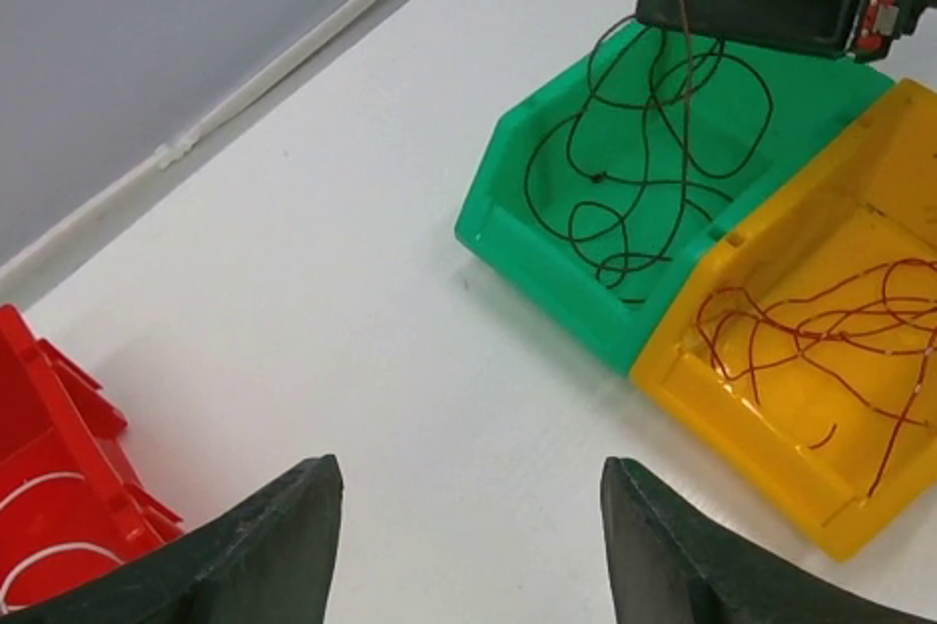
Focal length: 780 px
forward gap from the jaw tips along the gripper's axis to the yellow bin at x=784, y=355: 0.168 m
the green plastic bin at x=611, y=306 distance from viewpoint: 0.354 m
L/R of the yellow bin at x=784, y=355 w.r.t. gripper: right
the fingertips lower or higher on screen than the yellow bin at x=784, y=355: lower
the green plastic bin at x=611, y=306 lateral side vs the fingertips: right
